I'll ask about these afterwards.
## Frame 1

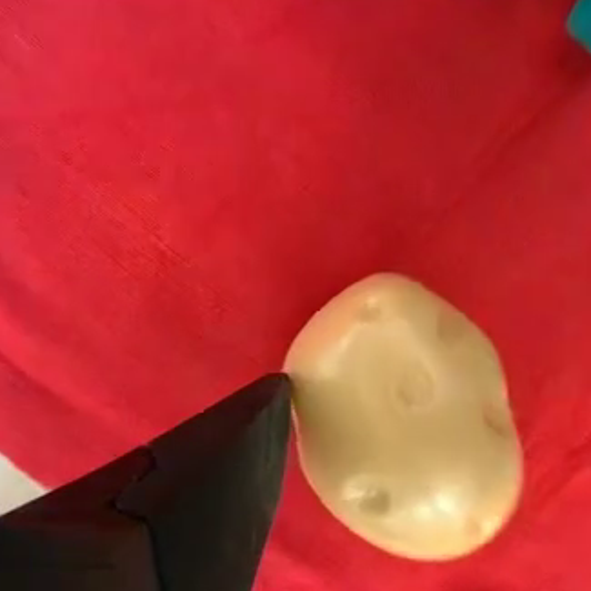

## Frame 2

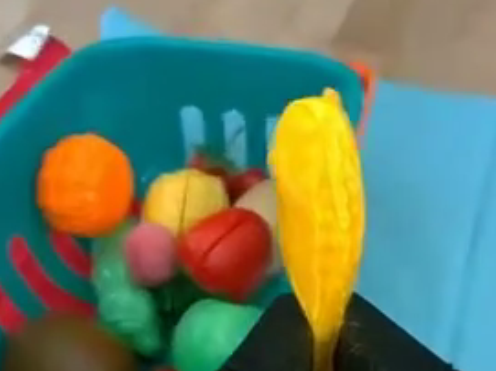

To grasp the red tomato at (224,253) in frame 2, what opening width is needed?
About 4.4 cm.

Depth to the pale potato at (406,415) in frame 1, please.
Estimated at 10.5 cm.

